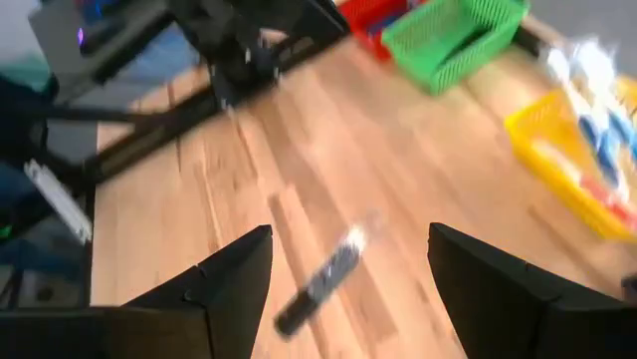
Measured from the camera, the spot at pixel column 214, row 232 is 18.4 in away.
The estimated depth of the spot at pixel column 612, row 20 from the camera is 17.4 in.
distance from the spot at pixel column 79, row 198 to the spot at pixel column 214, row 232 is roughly 13.0 in
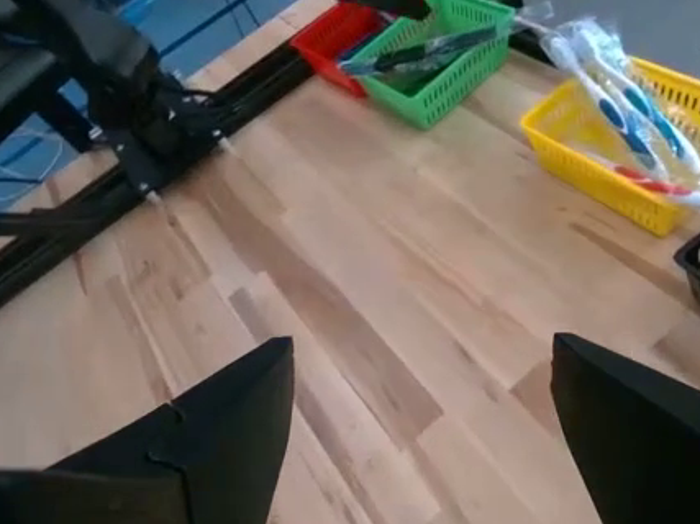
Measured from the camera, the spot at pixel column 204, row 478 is 2.5 in away.
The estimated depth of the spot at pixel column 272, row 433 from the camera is 3.5 in.
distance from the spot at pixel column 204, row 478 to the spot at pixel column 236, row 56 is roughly 31.5 in
